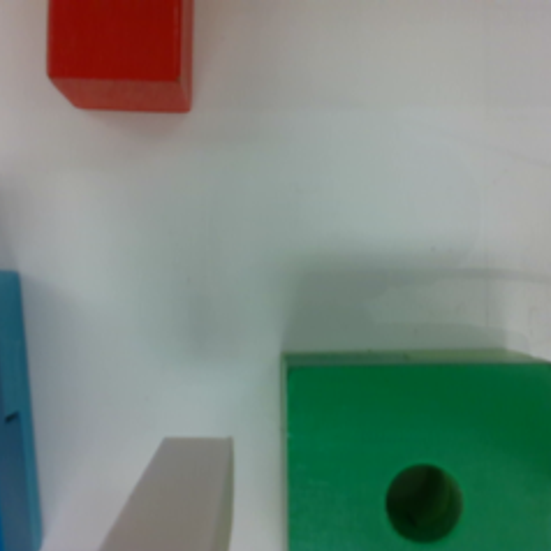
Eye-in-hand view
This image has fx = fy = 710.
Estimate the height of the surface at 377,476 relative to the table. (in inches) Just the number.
1.2
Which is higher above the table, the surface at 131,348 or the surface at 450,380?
surface at 450,380
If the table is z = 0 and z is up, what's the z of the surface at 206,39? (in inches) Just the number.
0.0
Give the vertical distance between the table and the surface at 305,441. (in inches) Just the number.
1.1
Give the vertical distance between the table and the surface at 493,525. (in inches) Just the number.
1.2
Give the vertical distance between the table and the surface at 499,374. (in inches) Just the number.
1.2
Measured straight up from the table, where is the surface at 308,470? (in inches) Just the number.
1.1
